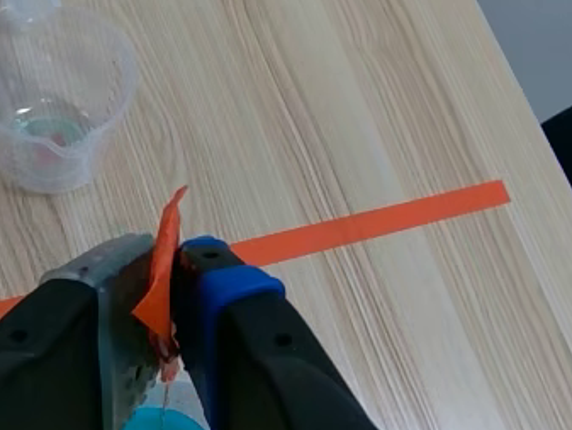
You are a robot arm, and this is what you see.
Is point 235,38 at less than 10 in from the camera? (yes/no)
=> No
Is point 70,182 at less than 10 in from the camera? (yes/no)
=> No
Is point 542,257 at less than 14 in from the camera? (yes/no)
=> No
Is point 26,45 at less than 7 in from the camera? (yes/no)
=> No
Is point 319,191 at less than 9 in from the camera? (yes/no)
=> No
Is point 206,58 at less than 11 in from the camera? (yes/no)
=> No
